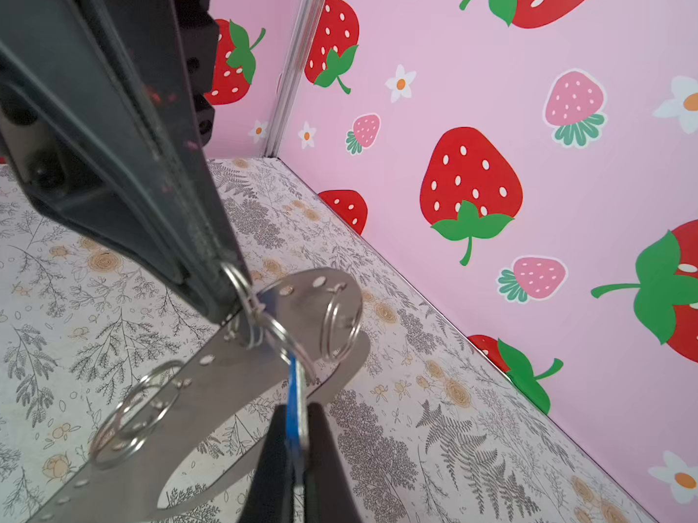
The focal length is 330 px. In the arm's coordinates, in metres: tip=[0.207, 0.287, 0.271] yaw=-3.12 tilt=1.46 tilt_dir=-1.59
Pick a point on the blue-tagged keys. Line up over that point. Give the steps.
Blue-tagged keys: pixel (295, 383)
Going straight down, the gripper lands at: (296, 424)
Gap right in the picture: about -0.006 m
Gap up in the picture: about 0.002 m
Picture right, in the arm's axes = (cos(yaw), sin(yaw)) = (cos(-3.12), sin(-3.12)) = (-1.000, -0.022)
Picture up, in the arm's axes = (-sin(yaw), cos(yaw)) = (0.022, -1.000)
Move = gap right * picture right + gap up * picture up = -0.006 * (-1.000, -0.022) + 0.002 * (0.022, -1.000) = (0.006, -0.002) m
New position = tip + move = (0.207, 0.287) + (0.006, -0.002) = (0.213, 0.285) m
Length of the move = sqrt(0.006^2 + (-0.002)^2) = 0.006 m
Lined up before moving (within 0.02 m)? 0.006 < 0.02, so yes
